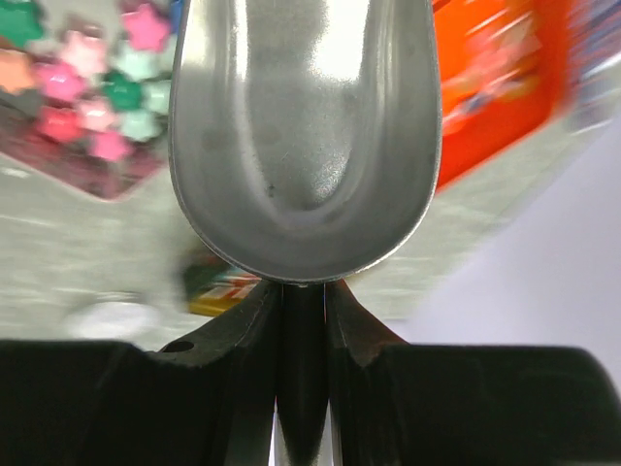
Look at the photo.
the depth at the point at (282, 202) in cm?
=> I'd say 13.4 cm.
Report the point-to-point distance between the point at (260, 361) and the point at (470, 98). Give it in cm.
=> About 35.4 cm, straight-line.
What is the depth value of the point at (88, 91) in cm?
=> The depth is 22.6 cm.
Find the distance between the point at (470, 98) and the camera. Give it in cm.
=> I'd estimate 35.9 cm.
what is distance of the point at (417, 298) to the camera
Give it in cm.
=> Its depth is about 79.5 cm.
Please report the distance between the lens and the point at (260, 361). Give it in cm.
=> That's 8.0 cm.
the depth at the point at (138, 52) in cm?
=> The depth is 21.4 cm.
